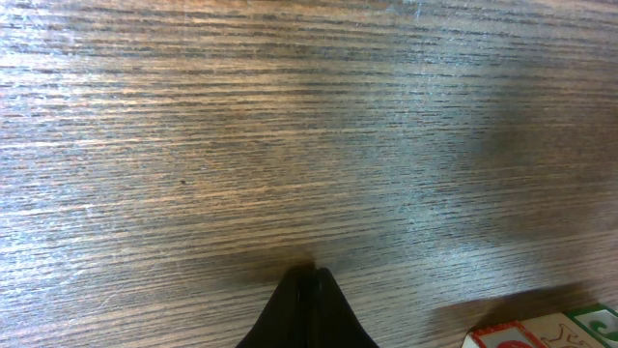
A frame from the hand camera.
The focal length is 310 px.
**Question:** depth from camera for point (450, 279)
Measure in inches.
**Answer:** 4.7 in

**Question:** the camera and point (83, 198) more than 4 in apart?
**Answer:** no

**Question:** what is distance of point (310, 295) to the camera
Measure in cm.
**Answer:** 8.8 cm

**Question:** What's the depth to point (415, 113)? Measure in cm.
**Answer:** 8.5 cm

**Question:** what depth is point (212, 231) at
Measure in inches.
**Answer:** 3.2 in

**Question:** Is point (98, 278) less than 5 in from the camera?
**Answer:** yes

